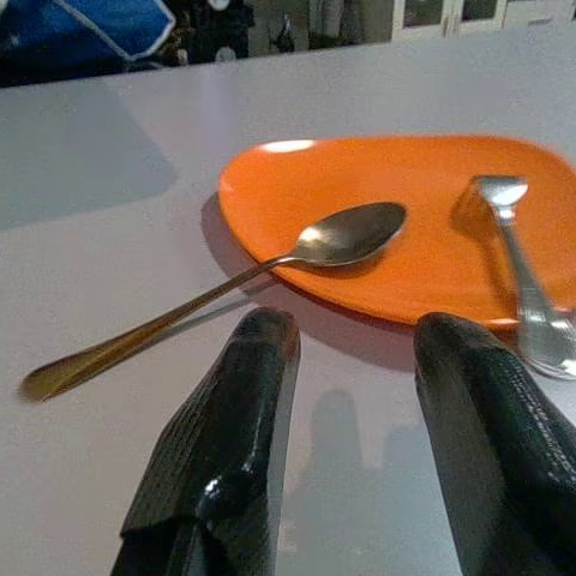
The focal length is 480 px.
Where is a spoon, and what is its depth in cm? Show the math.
Pixel: (352, 234)
Opposite edges: (26, 378), (405, 212)
Size in the image = sqrt((405 - 26)**2 + (378 - 212)**2) = 414 px
Physical size ~ 17.0 cm
Depth = focal length * physical size / size in the image = 480 * 17.0 / 414 = 19.7 cm
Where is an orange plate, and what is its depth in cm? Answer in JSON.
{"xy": [444, 264], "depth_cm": 20.9}
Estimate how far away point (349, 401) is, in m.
0.162
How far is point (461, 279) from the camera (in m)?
0.200
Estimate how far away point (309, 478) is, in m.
0.142
